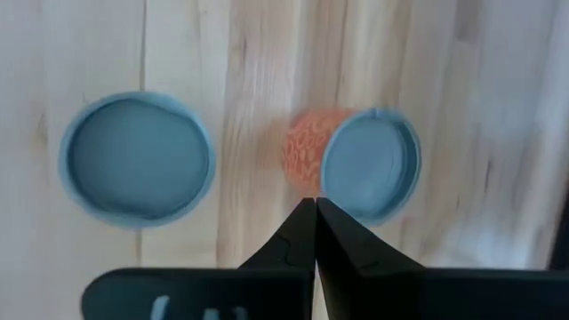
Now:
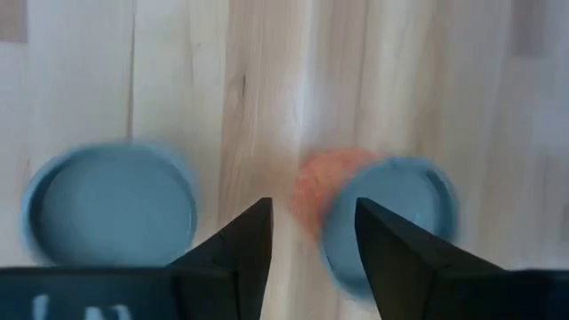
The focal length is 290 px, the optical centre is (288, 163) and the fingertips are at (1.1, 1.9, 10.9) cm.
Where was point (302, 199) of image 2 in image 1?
[293, 150]
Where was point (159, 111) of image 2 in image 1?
[169, 70]
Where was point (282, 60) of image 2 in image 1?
[278, 30]
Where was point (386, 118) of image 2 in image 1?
[361, 82]
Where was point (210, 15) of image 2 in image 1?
out of view
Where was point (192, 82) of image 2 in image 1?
[199, 45]
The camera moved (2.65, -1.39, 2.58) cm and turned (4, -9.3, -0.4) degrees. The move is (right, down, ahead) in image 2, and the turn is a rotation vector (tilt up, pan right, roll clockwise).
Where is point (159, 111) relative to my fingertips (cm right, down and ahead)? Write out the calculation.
Same point in image 1: (169, 70)
Lens distortion: small
Corrected for the turn = (169, 70) rotated by (-4, 9.3, 0.4) degrees = (223, 95)
Shift in x = 223 - 159 = 64 px
Pixels from centre = 223 - 288 = -65 px
Depth = (focal length * move right - pixels from centre * move ahead) / shift = (290 * 2.65 - (-65) * 2.58) / 64 = (768.5 - (-167.7)) / 64 = 936.2 / 64 = 14.6 cm
Right of the camera = (x - centre x) * depth / focal length = (159 - 288) * 14.6 / 290 = -6.5 cm
Down from the camera = (y - centre y) * depth / focal length = (111 - 163) * 14.6 / 290 = -2.6 cm
From the fingertips = (right, down, depth) - fingertips = (-6.5, -2.6, 14.6) - (1.1, 1.9, 10.9) = (-7.6, -4.5, 3.7) cm
If I closed now, would that point be between the fingertips? no
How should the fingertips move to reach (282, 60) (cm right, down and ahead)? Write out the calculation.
Same point in image 1: (278, 30)
Lens distortion: small
Corrected for the turn = (278, 30) rotated by (-4, 9.3, 0.4) degrees = (326, 53)
Shift in x = 326 - 282 = 44 px
Pixels from centre = 326 - 288 = 38 px
Depth = (focal length * move right - pixels from centre * move ahead) / shift = (290 * 2.65 - 38 * 2.58) / 44 = (768.5 - 98.04) / 44 = 670.46 / 44 = 15.2 cm
Right of the camera = (x - centre x) * depth / focal length = (282 - 288) * 15.2 / 290 = -0.3 cm
Down from the camera = (y - centre y) * depth / focal length = (60 - 163) * 15.2 / 290 = -5.4 cm
From the fingertips = (right, down, depth) - fingertips = (-0.3, -5.4, 15.2) - (1.1, 1.9, 10.9) = (-1.4, -7.3, 4.3) cm
If I closed now, would that point be between the fingertips? no
